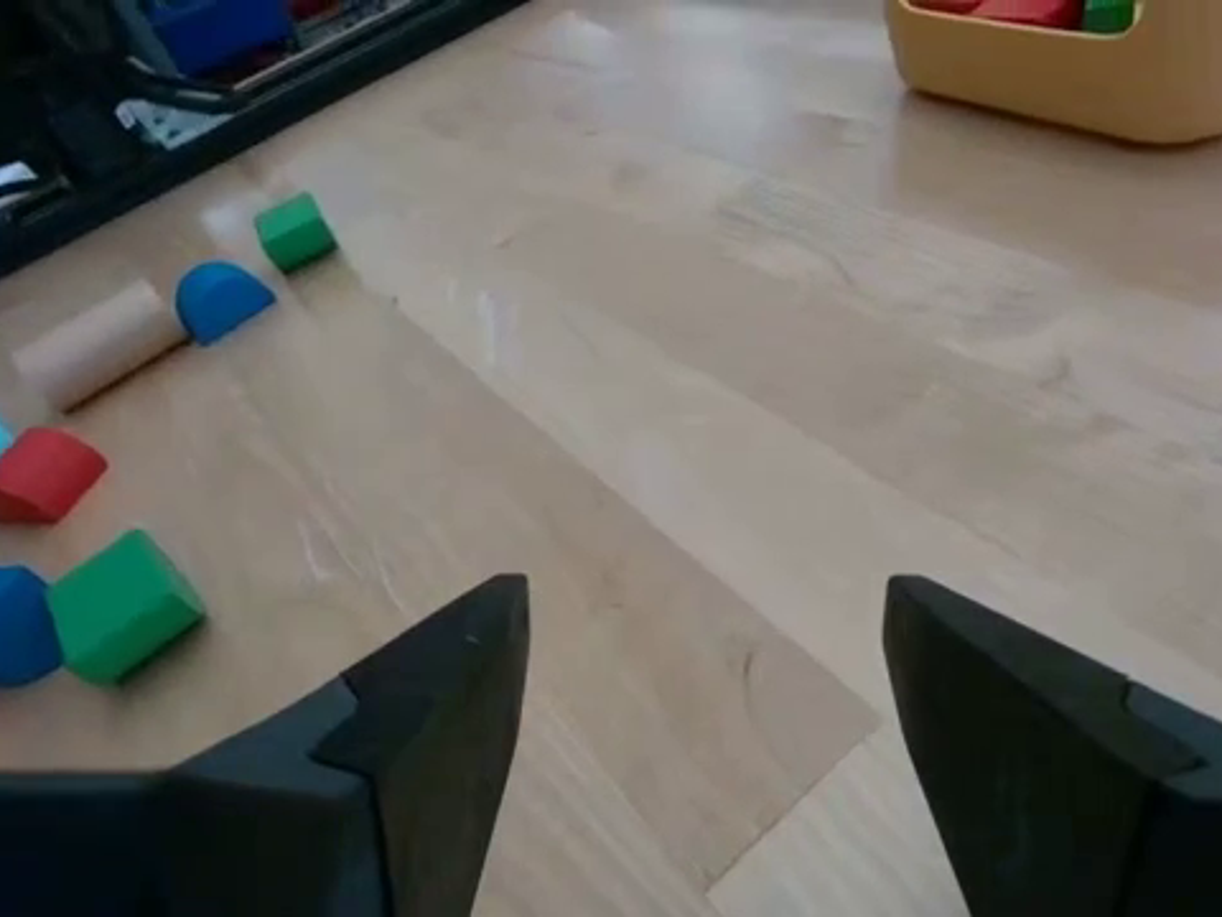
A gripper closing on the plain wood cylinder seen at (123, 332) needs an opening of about 31 mm.
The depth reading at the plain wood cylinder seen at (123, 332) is 345 mm.
